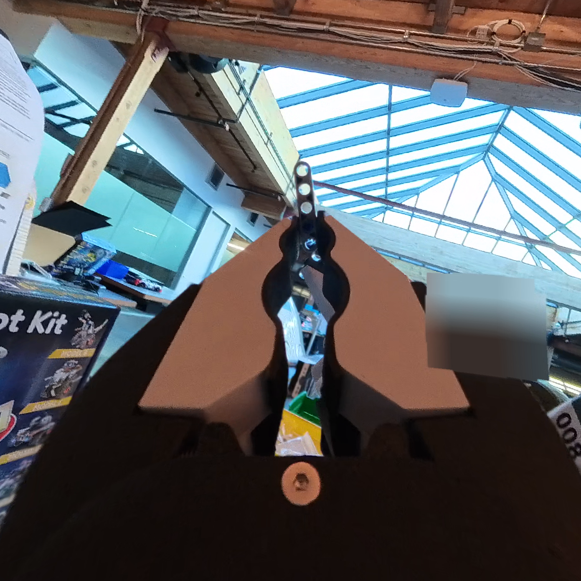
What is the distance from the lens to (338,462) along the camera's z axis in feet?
0.18

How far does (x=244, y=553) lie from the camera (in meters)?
0.05

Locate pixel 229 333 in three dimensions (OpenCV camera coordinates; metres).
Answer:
(-0.014, 0.009, 0.083)

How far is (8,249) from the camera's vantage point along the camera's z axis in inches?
15.08

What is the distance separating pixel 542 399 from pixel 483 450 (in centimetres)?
17.3

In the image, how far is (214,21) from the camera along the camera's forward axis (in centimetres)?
266.1

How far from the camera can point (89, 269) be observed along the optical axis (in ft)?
7.49

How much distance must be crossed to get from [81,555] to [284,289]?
71 mm

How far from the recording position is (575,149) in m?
3.95

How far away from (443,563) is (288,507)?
21 millimetres

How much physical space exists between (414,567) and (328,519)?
0.01 meters

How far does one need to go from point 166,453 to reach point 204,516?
0.048 ft

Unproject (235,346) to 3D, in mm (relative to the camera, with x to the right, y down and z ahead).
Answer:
(-12, 12, 80)

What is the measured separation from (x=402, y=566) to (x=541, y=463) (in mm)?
30

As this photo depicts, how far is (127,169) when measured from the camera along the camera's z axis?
190.15 inches

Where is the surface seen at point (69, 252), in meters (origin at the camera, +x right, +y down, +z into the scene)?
(-1.288, -0.253, 2.056)

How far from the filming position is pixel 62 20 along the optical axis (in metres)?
3.27

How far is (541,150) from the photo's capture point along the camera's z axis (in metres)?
4.32
